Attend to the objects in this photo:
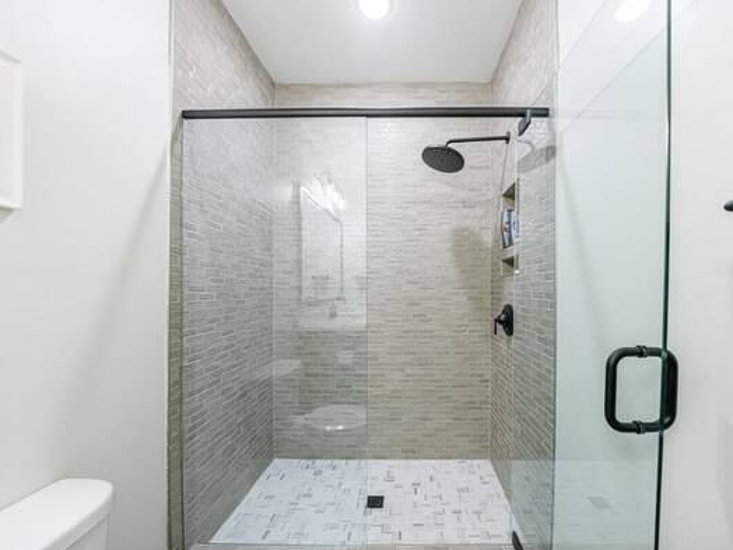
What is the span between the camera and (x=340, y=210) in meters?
1.95

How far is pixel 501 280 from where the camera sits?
92.2 inches

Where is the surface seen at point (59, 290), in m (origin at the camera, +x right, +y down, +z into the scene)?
(-0.87, 0.04, 1.11)

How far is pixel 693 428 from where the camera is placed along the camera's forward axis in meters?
0.81

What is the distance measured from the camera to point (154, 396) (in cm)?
153

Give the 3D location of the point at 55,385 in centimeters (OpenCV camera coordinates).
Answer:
(-87, 31, 110)

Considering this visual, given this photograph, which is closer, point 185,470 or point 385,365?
point 185,470

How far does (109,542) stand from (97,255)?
3.19ft

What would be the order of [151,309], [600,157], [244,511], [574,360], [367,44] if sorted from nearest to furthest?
[600,157] → [574,360] → [151,309] → [244,511] → [367,44]

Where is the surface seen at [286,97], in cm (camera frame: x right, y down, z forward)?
(-61, -139, 291)

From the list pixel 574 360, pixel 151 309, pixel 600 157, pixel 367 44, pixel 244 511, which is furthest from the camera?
pixel 367 44

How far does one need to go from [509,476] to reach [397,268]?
4.88ft

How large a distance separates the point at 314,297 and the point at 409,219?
1.11 meters

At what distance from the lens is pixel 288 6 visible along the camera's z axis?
207cm

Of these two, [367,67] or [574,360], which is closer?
[574,360]

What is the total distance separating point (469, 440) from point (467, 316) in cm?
89

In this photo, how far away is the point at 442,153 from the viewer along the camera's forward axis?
2.03m

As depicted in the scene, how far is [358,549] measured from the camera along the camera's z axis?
1718mm

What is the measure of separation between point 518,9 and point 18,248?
245 centimetres

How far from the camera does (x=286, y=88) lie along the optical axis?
291cm

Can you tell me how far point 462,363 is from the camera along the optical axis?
265cm

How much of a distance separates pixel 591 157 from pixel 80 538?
171 centimetres

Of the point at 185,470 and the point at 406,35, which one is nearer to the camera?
the point at 185,470
